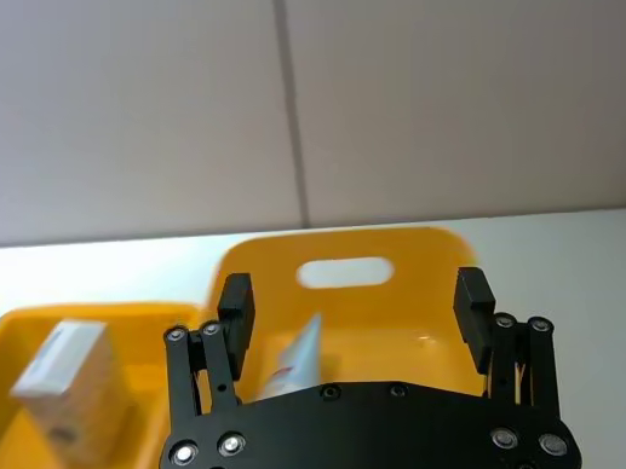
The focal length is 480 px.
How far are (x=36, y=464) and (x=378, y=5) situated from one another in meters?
0.468

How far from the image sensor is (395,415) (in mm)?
113

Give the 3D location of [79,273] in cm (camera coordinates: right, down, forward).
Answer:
(-26.6, 4.5, 55.3)

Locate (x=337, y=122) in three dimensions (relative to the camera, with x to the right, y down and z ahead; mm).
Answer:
(26, -117, 496)

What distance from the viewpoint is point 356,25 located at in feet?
1.416

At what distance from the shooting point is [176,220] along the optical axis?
0.588m

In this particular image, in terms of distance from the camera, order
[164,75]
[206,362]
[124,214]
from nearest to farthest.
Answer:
[206,362]
[164,75]
[124,214]

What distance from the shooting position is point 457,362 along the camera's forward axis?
39.9 cm

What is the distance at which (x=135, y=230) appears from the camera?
0.598 m

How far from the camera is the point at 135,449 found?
367mm

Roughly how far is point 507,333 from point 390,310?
11.25 inches

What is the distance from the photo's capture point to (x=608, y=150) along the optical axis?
1.687ft

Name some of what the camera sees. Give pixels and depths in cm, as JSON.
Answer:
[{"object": "tube", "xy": [298, 359], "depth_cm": 36.9}]

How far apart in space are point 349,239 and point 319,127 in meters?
0.164

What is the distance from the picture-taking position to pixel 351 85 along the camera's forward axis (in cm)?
46.8

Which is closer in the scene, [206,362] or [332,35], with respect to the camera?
[206,362]

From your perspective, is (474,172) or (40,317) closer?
(40,317)

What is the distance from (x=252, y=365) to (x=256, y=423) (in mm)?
320
